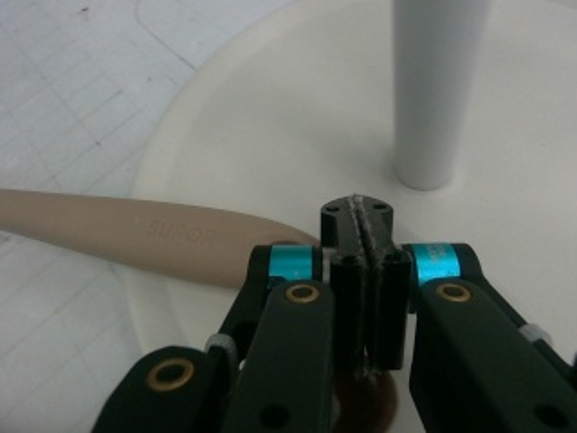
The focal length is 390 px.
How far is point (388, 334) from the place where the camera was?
7.2 cm

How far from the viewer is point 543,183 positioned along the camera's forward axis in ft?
0.373

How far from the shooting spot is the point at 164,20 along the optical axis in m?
0.212

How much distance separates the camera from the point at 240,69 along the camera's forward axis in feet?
0.543

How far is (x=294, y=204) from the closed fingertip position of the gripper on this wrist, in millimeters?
25

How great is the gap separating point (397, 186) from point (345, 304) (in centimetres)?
6.3

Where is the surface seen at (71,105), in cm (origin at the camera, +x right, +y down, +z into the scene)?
(-10.5, -5.4, 19.6)

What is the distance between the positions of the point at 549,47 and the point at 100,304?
185mm

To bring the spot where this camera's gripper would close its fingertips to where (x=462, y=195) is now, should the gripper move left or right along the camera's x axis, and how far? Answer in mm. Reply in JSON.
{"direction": "right", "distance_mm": 38}

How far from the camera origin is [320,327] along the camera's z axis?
0.057m

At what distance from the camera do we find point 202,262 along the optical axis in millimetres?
108

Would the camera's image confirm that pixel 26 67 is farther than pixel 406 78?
Yes

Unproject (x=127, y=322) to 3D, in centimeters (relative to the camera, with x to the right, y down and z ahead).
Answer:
(-5.5, 3.6, 13.7)

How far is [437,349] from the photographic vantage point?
2.33 inches

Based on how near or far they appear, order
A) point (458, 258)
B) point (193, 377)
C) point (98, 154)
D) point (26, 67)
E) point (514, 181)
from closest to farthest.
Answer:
point (193, 377), point (458, 258), point (514, 181), point (98, 154), point (26, 67)

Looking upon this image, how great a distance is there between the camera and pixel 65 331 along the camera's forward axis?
0.463 ft

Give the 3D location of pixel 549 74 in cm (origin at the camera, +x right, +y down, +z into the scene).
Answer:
(9.0, -4.9, 13.0)

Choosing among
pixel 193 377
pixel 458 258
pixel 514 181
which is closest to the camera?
pixel 193 377

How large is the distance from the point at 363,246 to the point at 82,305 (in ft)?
0.375

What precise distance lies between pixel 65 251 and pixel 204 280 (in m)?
0.071

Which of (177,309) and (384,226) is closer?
(384,226)

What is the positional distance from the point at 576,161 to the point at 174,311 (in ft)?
0.432

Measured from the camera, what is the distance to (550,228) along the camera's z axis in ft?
0.351

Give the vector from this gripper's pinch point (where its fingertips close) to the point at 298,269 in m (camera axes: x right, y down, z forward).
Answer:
(-0.014, 0.004, -0.035)

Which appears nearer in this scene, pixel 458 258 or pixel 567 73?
pixel 458 258

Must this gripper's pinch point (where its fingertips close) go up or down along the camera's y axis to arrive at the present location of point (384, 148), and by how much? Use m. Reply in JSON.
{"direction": "up", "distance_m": 0.029}

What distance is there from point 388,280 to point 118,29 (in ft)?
0.710
